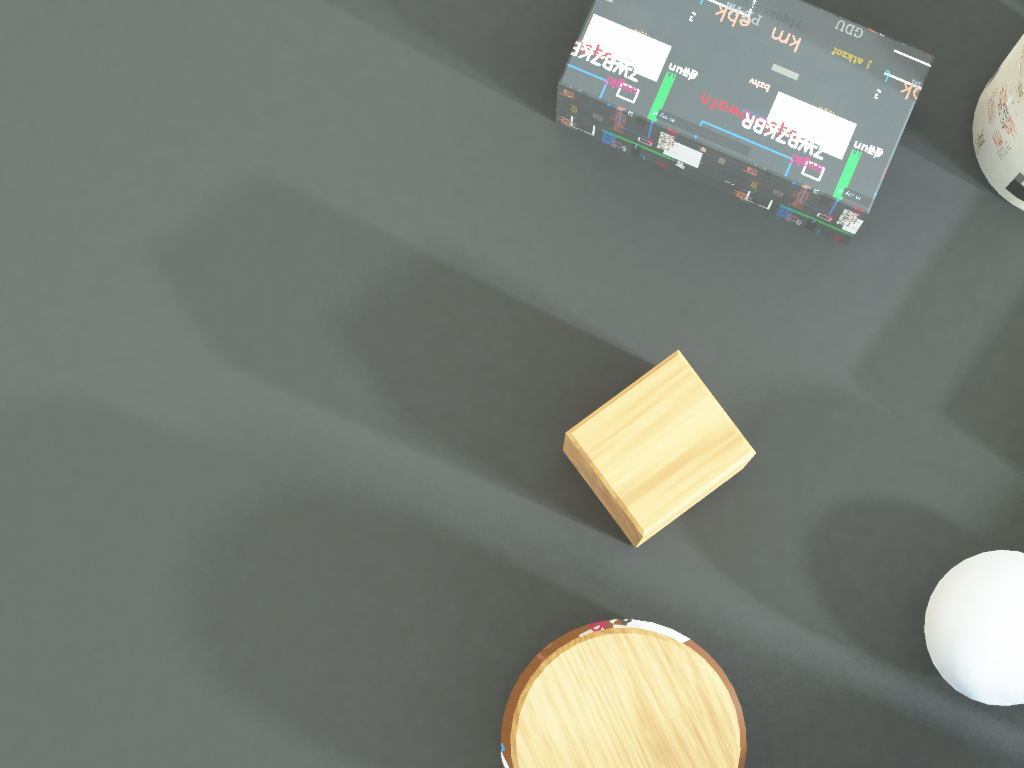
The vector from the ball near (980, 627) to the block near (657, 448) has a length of 13 cm.
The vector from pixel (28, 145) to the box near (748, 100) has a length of 28 cm.
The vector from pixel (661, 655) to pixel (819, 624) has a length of 12 cm.
